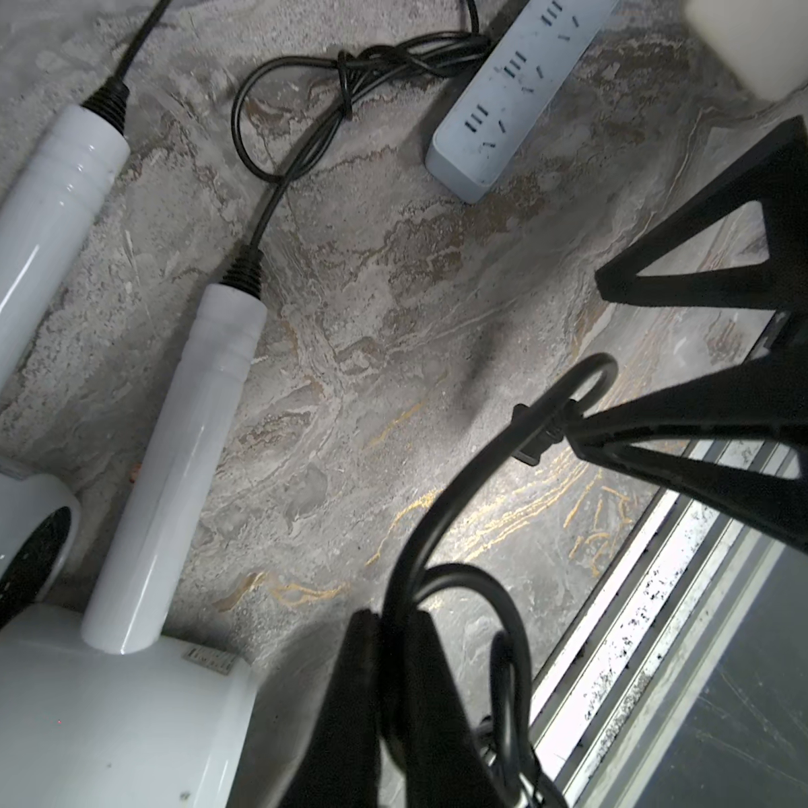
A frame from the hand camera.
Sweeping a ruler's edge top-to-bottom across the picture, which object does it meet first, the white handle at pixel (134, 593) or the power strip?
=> The power strip.
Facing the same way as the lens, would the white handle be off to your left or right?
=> Left.
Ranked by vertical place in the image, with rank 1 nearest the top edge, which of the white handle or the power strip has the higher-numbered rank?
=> The white handle.
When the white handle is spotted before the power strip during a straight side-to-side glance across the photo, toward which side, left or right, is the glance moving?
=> Right.
